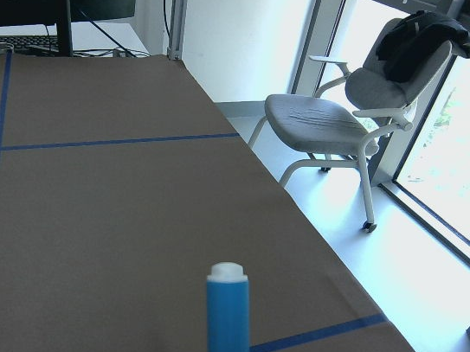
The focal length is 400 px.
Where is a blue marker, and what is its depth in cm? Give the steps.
Position in the image: (226, 283)
Opposite edges: (208, 327), (249, 326)
Size in the image = √((249 − 208)² + (327 − 326)²) = 41 px
Physical size ≈ 1.6 cm
Depth = focal length × physical size / size in the image = 400 × 1.6 / 41 = 15.6 cm
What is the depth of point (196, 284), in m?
0.437
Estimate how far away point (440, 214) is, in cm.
209.1
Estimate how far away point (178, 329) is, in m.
0.390
